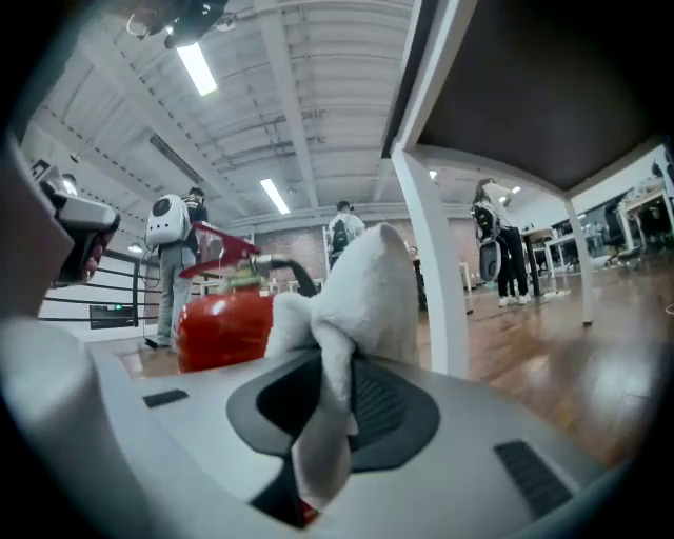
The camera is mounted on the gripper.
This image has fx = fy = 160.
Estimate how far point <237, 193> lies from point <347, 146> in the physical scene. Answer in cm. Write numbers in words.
Two hundred seventy-six centimetres.
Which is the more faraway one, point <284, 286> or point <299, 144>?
Point <284, 286>.
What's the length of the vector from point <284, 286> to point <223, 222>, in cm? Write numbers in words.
Two hundred eighty-two centimetres.
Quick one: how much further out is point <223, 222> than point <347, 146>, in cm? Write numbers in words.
One hundred sixty-seven centimetres.
